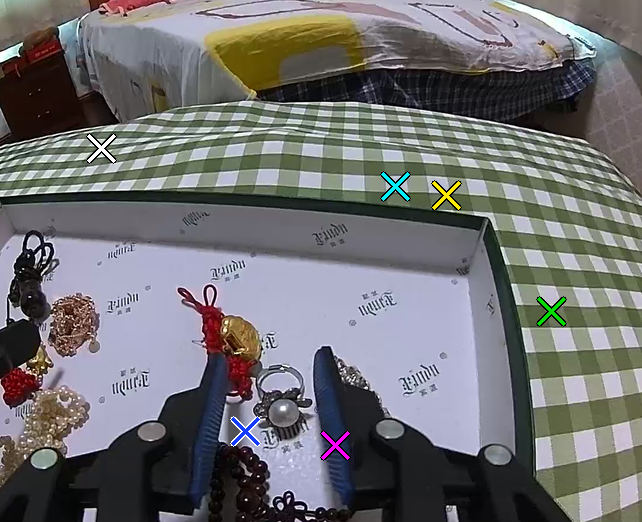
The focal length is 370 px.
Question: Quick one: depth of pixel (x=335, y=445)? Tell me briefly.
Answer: Approximately 0.076 m.

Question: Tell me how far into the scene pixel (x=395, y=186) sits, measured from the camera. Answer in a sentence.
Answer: That's 0.236 m.

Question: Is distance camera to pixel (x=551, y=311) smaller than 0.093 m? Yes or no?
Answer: no

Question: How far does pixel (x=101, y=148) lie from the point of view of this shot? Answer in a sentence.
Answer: It's 0.305 m away.

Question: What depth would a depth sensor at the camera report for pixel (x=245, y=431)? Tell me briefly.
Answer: 0.128 m or so.

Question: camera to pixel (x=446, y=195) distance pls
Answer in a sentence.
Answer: It's roughly 0.230 m from the lens.

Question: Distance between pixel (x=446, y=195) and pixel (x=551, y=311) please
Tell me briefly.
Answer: 0.101 m

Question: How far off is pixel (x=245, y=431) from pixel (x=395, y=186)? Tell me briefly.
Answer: Straight line: 0.176 m.

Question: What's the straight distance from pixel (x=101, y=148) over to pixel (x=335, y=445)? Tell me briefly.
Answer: approx 0.356 m

